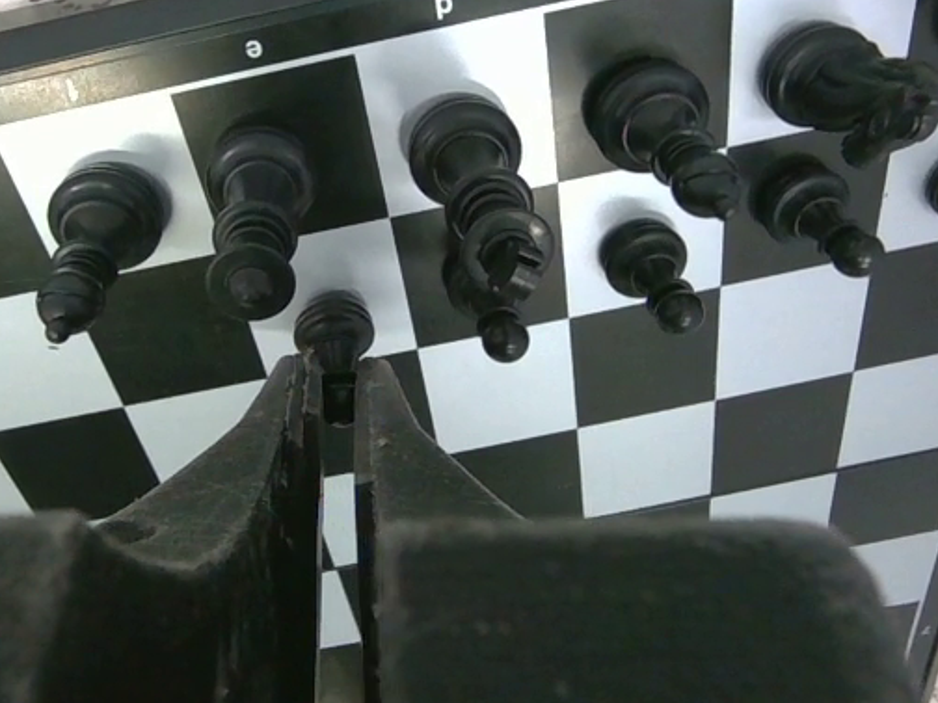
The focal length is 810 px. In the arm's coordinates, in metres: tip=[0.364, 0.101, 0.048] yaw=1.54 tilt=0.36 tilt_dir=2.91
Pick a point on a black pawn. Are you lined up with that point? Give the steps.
Black pawn: at (332, 326)
Going straight down, the gripper lands at: (340, 337)
Error right in the image ≈ -0.001 m
Error up in the image ≈ 0.003 m
Image right, in the arm's axes = (cos(yaw), sin(yaw)) = (cos(1.54), sin(1.54)) = (0.031, 1.000)
Image up, in the arm's axes = (-sin(yaw), cos(yaw)) = (-1.000, 0.031)
Move = error right × image right + error up × image up = -0.001 × (0.031, 1.000) + 0.003 × (-1.000, 0.031) = (-0.003, -0.001) m
Target = tip + move = (0.364, 0.101) + (-0.003, -0.001) = (0.361, 0.100) m
Length of the move = √((-0.003)² + (-0.001)²) = 0.003 m
Lined up (within 0.02 m)? 0.003 < 0.02, so yes
